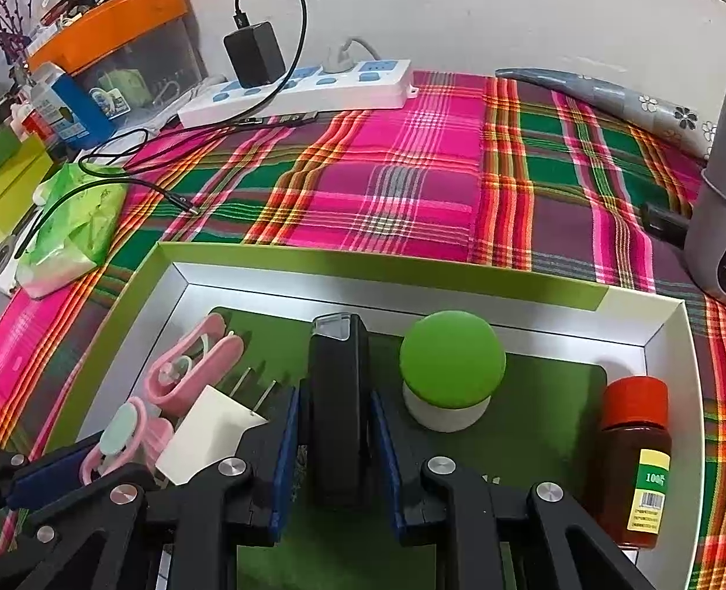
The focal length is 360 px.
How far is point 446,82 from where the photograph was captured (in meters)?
0.31

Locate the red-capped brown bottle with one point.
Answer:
(635,459)

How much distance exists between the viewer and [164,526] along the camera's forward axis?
0.185ft

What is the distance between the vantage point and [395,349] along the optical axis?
5.66 inches

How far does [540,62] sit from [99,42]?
24.00 inches

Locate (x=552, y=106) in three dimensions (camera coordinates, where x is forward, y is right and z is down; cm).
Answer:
(26.6, 17.8, -17.3)

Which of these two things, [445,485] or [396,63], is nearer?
[445,485]

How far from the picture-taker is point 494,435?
0.12 m

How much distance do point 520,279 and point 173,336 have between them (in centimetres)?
16.1

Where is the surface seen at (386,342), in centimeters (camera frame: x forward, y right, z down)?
(14.6, 1.0, 1.9)

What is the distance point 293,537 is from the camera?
0.10 metres

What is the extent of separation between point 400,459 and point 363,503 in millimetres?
33

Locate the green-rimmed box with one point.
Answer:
(381, 266)

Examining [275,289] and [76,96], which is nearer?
[275,289]

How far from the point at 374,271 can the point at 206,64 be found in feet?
2.05

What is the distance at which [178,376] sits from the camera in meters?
0.13

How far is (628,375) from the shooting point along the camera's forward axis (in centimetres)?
11.7

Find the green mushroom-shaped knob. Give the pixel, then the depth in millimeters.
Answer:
[451, 372], 104 millimeters

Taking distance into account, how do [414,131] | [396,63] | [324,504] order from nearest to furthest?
[324,504]
[414,131]
[396,63]

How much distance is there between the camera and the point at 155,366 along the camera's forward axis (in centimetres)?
13.4
